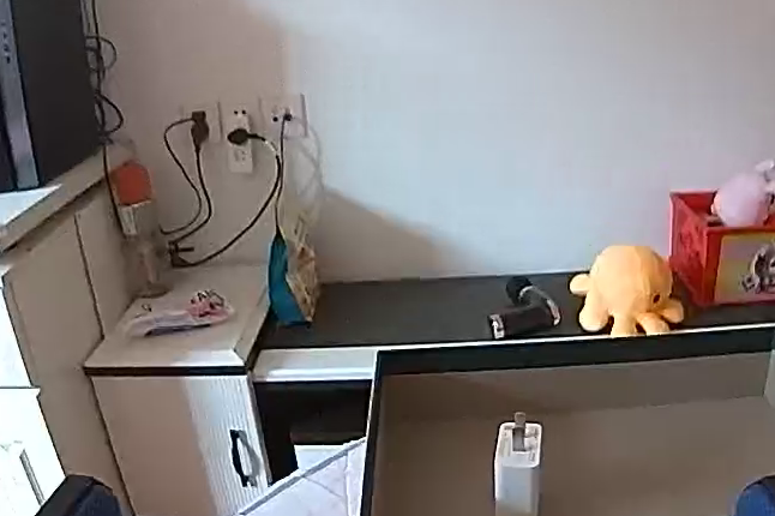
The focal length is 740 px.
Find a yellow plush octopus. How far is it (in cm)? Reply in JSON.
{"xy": [626, 292], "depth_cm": 122.3}
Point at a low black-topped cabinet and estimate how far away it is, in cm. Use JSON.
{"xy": [440, 306], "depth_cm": 139.2}
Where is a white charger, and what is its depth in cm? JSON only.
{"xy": [515, 475], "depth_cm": 37.1}
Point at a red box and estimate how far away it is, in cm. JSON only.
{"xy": [761, 246], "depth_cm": 127.9}
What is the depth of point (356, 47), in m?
1.366
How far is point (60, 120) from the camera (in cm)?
118.6
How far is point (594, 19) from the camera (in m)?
1.346
